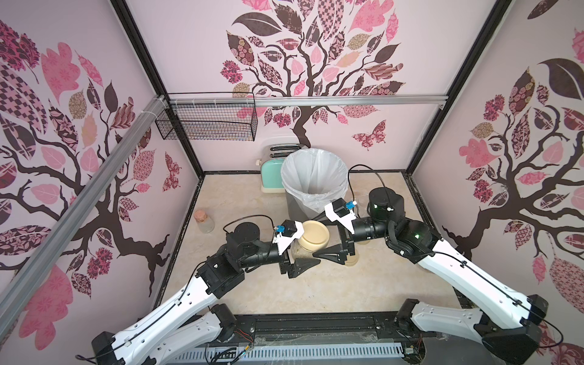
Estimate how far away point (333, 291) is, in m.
0.844
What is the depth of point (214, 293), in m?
0.472
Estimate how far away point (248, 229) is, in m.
0.502
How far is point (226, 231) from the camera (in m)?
0.472
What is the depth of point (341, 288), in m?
0.849
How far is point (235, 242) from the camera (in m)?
0.469
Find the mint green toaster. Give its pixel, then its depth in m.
(271, 166), 1.025 m
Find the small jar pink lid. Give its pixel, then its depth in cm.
(205, 222), 93.8 cm
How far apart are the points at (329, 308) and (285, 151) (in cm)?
69.5
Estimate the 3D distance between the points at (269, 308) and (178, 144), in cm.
84.5
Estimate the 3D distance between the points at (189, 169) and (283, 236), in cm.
88.5
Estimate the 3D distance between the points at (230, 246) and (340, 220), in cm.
25.1
